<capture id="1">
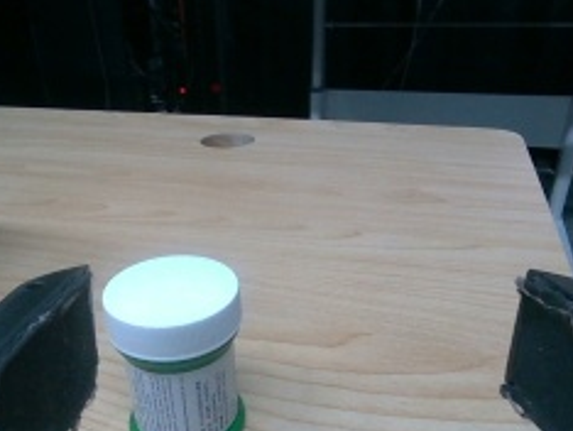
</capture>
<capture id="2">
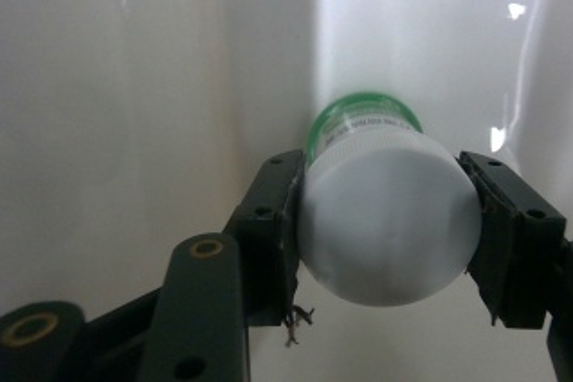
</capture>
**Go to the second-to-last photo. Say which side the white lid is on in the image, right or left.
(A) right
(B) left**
(B)

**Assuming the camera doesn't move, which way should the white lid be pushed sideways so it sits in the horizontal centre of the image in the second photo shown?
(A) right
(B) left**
(B)

